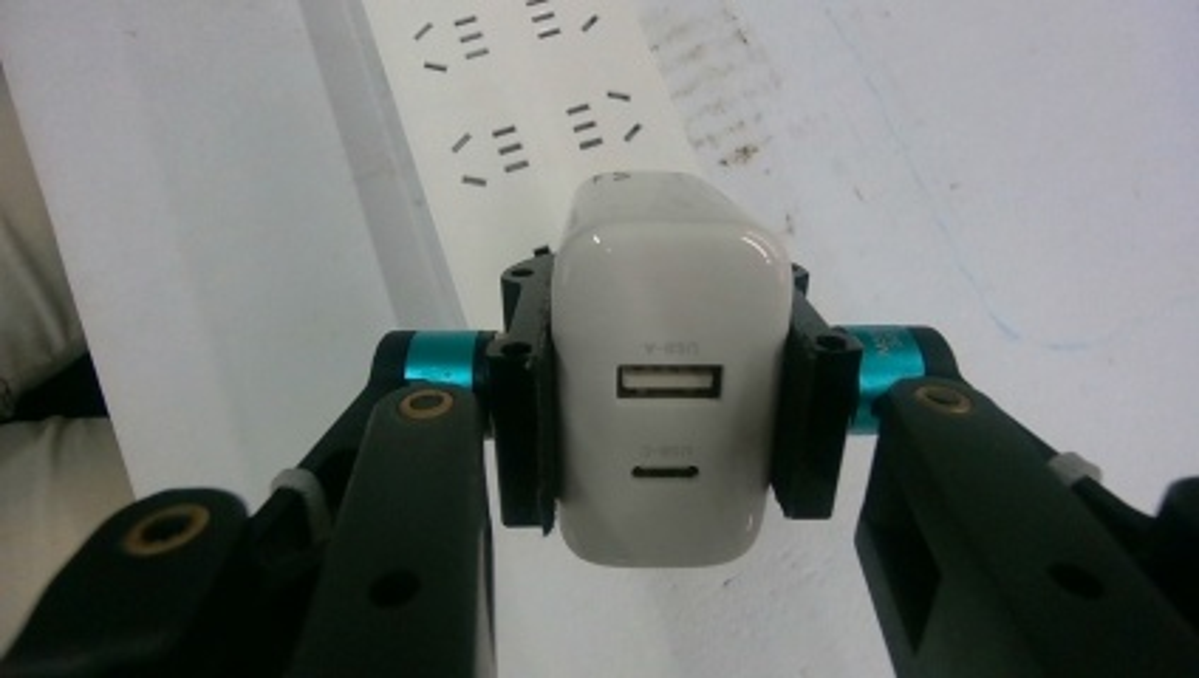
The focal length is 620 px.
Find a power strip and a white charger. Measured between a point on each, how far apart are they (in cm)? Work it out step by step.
Power strip: pixel (530, 91), depth ~ 20.0 cm
White charger: pixel (671, 272), depth ~ 8.4 cm
Difference in the image plane ~ 7.9 cm
Depth difference = 20.0 - 8.4 = 11.6 cm
Straight-line distance = sqrt(difference in the image plane**2 + depth difference**2) = sqrt(7.9**2 + 11.6**2) = 14.0 cm
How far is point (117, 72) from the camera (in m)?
0.225
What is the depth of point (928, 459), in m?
0.065
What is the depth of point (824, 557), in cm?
20.9
